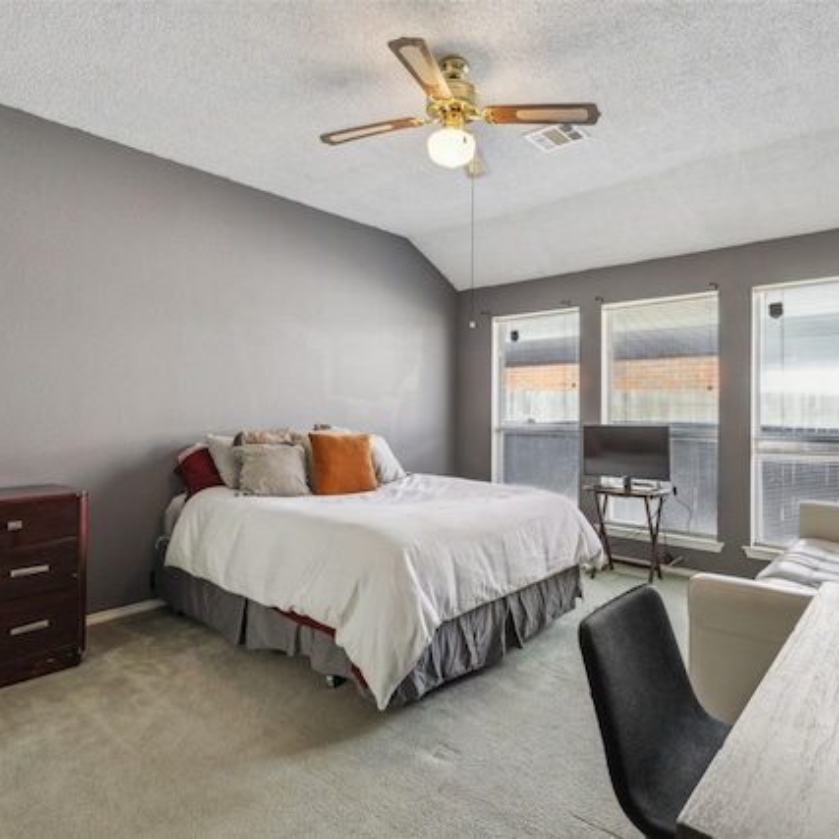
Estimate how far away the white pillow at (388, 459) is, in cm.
419.5
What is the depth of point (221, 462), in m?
3.69
